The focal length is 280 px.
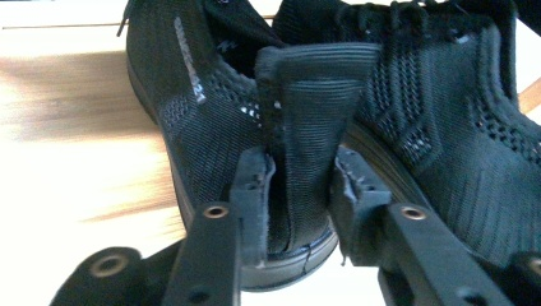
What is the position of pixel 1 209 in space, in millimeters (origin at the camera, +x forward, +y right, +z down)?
(158, -154, 32)

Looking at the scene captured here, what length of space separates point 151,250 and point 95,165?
0.227 ft

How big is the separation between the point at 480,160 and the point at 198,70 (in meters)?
0.135

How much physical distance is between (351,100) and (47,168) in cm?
19.2

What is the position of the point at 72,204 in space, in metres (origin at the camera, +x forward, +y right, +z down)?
(0.165, -0.120, 0.031)

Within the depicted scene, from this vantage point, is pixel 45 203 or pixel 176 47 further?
pixel 45 203

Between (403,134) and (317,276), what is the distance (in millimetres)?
97

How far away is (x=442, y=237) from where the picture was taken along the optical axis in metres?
0.059

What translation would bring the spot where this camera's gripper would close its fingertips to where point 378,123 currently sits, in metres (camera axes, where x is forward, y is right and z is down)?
(0.026, 0.045, -0.023)

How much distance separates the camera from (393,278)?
0.214 ft

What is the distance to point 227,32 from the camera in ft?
0.400

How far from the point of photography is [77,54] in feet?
0.748

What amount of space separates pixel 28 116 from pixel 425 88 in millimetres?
253

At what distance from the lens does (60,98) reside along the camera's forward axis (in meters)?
0.203

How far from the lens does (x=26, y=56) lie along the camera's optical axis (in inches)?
8.61

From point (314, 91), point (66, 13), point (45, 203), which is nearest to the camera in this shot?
point (314, 91)

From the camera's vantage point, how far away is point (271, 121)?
8.3 centimetres

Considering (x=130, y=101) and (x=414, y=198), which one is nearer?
(x=414, y=198)

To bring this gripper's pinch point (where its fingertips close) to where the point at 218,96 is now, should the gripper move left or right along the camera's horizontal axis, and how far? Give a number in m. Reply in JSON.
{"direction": "left", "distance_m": 0.030}

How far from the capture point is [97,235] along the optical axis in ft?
0.509

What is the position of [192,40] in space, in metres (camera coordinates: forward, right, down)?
(0.117, -0.034, -0.048)

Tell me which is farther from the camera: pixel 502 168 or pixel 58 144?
pixel 58 144

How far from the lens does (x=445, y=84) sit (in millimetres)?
140

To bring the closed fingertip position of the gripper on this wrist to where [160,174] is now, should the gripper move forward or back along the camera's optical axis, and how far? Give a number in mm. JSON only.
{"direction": "forward", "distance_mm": 70}

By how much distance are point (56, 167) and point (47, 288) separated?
7.2 centimetres

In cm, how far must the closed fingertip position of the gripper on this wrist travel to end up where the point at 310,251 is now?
3.5

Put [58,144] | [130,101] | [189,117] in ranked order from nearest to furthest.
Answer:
1. [189,117]
2. [58,144]
3. [130,101]
